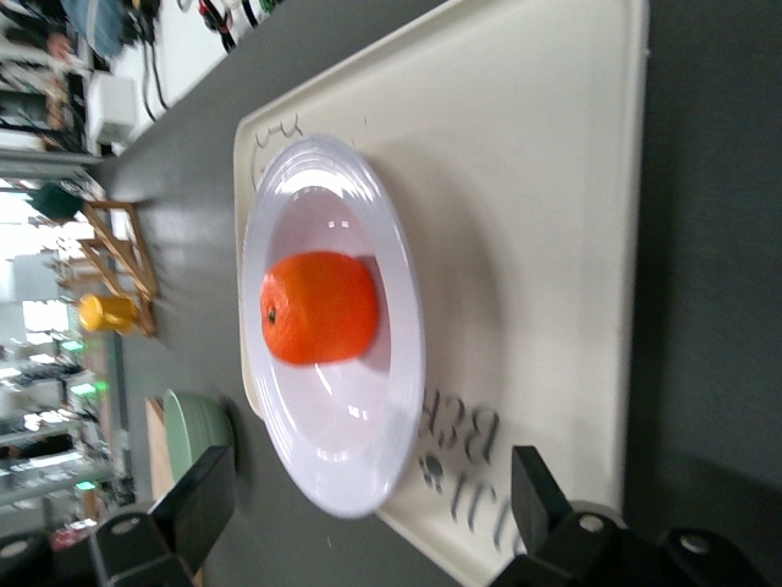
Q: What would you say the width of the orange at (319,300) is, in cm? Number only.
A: 6.5
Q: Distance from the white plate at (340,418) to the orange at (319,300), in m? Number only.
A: 0.107
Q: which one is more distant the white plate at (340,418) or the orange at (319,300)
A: white plate
